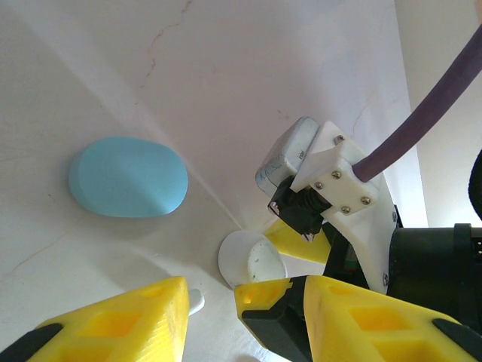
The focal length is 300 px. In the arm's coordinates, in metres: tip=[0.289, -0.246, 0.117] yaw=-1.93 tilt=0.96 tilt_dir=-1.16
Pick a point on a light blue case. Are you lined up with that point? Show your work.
Light blue case: pixel (128, 177)
Going straight down, the gripper lands at: (115, 264)
Gap right in the picture ≈ -0.007 m, ignoring height (the point only appears right of the landing spot because of the viewpoint)
Gap up in the picture ≈ 0.045 m
Picture right, in the arm's axes = (cos(yaw), sin(yaw)) = (cos(-1.93), sin(-1.93)) = (-0.352, -0.936)
Picture up, in the arm's axes = (-sin(yaw), cos(yaw)) = (0.936, -0.352)
Move = gap right · picture right + gap up · picture up = -0.007 · (-0.352, -0.936) + 0.045 · (0.936, -0.352) = (0.045, -0.009) m
Target = tip + move = (0.289, -0.246) + (0.045, -0.009) = (0.334, -0.255) m
Length of the move = √(0.045² + (-0.009)²) = 0.046 m
Lined up (within 0.02 m)? 0.046 ≥ 0.02, so no
